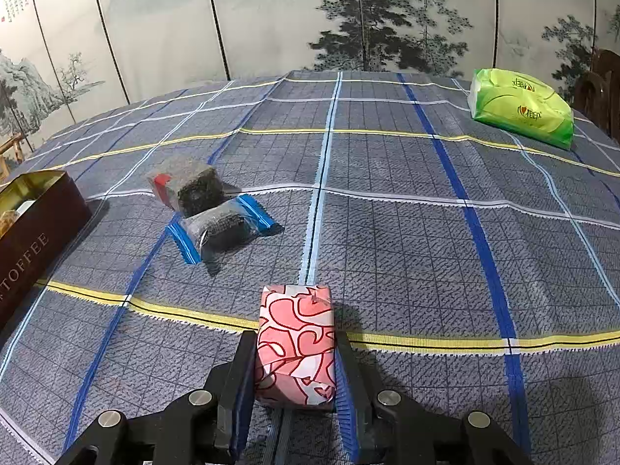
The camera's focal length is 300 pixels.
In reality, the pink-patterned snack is 0.028 m wide.
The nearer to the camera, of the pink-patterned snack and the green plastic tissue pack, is the pink-patterned snack.
